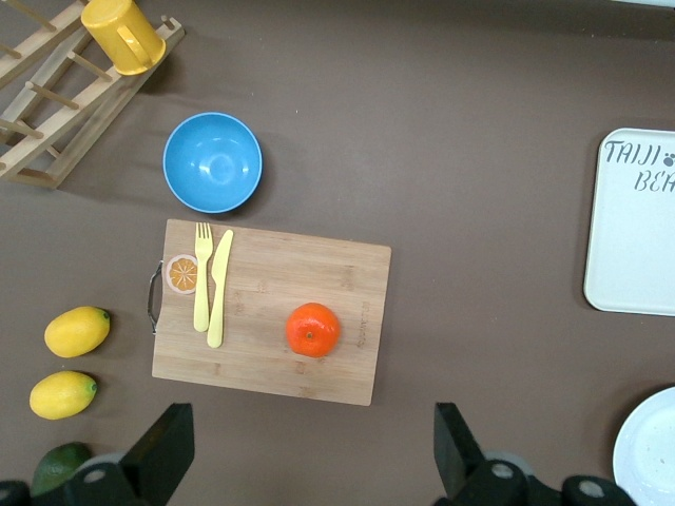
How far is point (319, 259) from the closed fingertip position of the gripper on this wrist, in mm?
439

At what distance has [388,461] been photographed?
2.040ft

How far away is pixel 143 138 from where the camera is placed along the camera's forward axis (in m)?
0.61

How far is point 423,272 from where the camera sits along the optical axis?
2.001ft

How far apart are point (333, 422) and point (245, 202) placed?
0.36 meters

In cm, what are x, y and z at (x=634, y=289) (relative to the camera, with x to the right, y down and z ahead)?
(43.6, 4.7, 60.2)

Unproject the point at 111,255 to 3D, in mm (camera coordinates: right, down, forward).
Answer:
(-348, -3, 615)

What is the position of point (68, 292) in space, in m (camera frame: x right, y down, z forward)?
(-0.416, 0.053, 0.618)

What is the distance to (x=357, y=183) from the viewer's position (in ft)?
1.99

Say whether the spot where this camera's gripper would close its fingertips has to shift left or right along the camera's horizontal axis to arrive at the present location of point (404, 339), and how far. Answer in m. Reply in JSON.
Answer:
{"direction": "right", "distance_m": 0.106}

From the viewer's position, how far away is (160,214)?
0.61 m

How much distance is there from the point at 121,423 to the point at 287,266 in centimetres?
35.7

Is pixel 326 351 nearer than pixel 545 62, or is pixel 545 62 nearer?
pixel 326 351

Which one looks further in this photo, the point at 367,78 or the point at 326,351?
the point at 367,78

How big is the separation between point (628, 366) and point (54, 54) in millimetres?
955

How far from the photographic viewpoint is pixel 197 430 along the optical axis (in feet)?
2.05

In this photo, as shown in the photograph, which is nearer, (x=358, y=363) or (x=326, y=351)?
(x=326, y=351)

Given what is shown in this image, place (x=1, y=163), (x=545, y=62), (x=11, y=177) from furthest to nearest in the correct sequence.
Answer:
1. (x=545, y=62)
2. (x=11, y=177)
3. (x=1, y=163)

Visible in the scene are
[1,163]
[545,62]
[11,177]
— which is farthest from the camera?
[545,62]

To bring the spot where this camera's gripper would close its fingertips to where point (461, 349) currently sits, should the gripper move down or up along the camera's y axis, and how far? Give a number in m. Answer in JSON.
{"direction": "down", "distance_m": 0.076}

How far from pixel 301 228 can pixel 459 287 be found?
0.827 ft

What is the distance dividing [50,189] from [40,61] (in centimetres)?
18.6

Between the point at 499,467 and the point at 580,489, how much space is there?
18 millimetres

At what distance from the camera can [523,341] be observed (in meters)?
0.61

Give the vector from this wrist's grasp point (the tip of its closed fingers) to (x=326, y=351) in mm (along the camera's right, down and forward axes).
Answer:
(-10, 66, 393)

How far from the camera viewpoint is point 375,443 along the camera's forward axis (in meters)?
0.62

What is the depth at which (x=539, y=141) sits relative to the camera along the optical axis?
1.968ft
